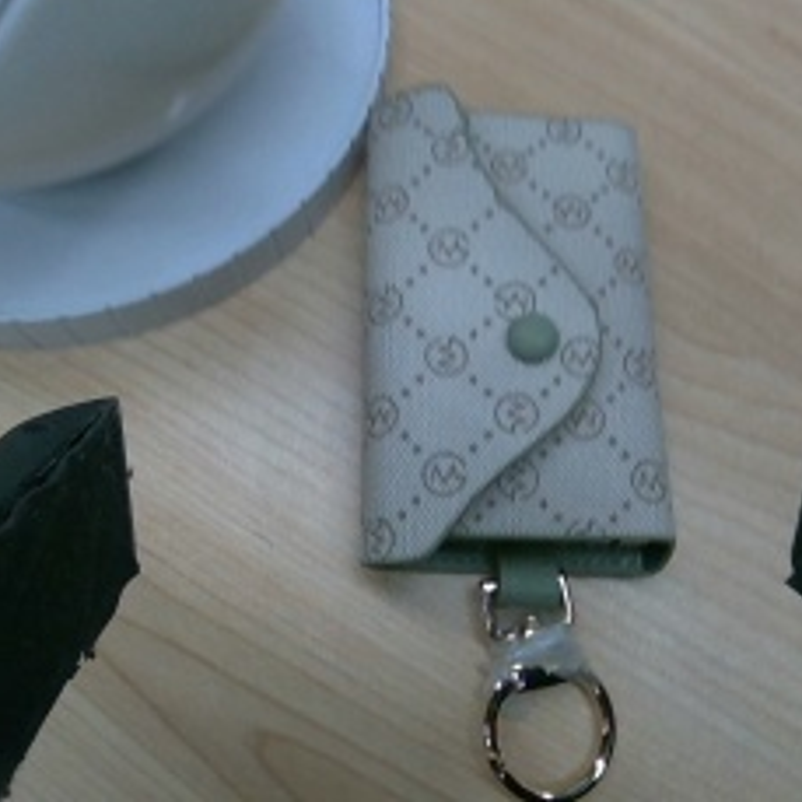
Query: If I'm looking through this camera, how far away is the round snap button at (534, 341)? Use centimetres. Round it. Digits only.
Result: 15
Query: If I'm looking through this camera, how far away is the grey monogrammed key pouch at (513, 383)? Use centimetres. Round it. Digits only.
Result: 15
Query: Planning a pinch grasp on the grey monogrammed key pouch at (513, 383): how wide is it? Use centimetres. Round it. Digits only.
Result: 6
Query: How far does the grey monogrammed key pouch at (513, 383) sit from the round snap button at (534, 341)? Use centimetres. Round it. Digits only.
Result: 1
